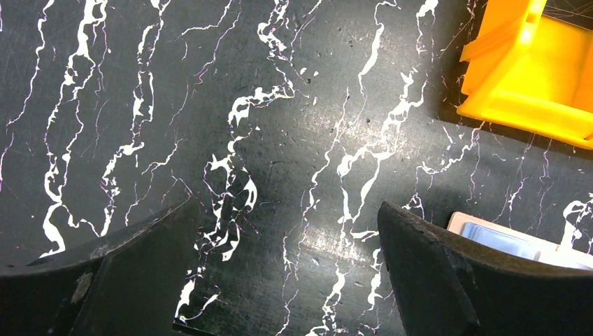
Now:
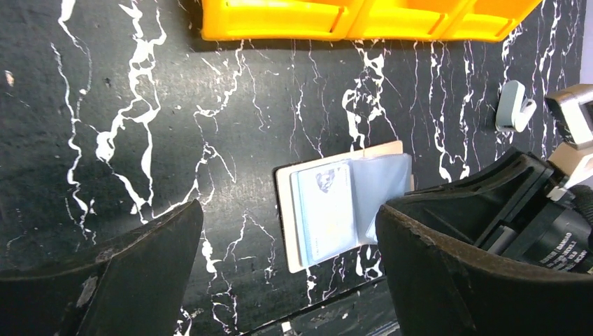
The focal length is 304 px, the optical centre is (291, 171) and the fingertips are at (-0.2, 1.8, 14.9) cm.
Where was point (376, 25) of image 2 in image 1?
out of view
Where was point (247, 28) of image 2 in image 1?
[501, 114]
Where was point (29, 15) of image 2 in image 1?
[344, 67]
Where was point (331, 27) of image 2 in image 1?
[588, 135]
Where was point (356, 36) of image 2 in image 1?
out of view
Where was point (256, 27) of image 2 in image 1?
[509, 116]
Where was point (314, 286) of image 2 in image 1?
out of view
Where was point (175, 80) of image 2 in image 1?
[415, 135]
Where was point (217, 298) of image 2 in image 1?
[363, 329]
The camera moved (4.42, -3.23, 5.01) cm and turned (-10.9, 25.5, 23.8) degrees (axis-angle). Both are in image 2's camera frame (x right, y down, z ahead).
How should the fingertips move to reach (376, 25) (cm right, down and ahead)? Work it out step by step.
Match in image 1: out of view, so can't triangulate
Depth: about 25.8 cm
Right of the camera = (x - centre x) * depth / focal length = (376 - 291) * 25.8 / 304 = 7.2 cm
Down from the camera = (y - centre y) * depth / focal length = (25 - 171) * 25.8 / 304 = -12.4 cm
Offset = (right, down, depth) - fingertips = (7.2, -12.4, 25.8) - (-0.2, 1.8, 14.9) = (7.4, -14.2, 10.9) cm
Between the fingers? no
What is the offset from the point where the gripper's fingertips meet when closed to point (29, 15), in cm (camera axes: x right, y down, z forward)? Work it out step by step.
Match in image 1: (344, 67)
Lens distortion: small
Without the rotation = (344, 67) rotated by (10.9, -25.5, -23.8) degrees = (139, 5)
Shift in x = 139 - 29 = 110 px
Pixels from centre = 139 - 291 = -152 px
Depth = (focal length * move right - pixels from centre * move ahead) / shift = (304 * 4.42 - (-152) * 5.01) / 110 = (1343.68 - (-761.52)) / 110 = 2105.2 / 110 = 19.1 cm
Right of the camera: about -16.7 cm
Down from the camera: about -9.9 cm
Offset = (right, down, depth) - fingertips = (-16.7, -9.9, 19.1) - (-0.2, 1.8, 14.9) = (-16.5, -11.7, 4.2) cm
Between the fingers? no
